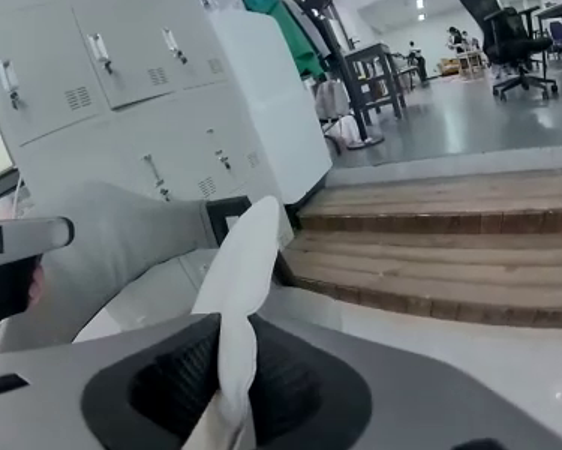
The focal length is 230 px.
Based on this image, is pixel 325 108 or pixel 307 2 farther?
pixel 325 108

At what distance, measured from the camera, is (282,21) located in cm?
132.7

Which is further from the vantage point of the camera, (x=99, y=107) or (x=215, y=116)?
(x=215, y=116)

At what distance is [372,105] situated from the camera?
2.18 meters

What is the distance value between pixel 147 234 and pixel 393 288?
800mm

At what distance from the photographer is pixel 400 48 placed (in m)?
4.24

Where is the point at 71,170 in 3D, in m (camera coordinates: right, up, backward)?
(-0.582, 0.143, -0.457)

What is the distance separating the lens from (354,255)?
1.01 metres

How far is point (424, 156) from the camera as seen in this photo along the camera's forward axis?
1141mm

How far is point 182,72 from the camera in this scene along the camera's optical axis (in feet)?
2.29

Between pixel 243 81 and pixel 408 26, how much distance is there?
5.73m

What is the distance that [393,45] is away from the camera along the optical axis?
4271mm

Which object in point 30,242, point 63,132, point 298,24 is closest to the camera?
point 30,242

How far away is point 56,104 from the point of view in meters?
0.39

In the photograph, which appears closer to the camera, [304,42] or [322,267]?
[322,267]

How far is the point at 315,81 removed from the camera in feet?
7.72

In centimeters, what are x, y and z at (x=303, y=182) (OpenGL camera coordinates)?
(12.6, 23.1, -124.1)

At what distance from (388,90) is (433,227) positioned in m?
1.77

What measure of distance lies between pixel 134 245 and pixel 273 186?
30.97 inches

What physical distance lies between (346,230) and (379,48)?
6.306 feet

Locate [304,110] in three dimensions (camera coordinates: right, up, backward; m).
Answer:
(0.157, 0.657, -1.233)

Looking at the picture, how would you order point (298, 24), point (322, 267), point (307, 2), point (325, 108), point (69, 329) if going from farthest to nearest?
1. point (325, 108)
2. point (298, 24)
3. point (307, 2)
4. point (322, 267)
5. point (69, 329)

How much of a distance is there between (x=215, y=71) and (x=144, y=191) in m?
0.61
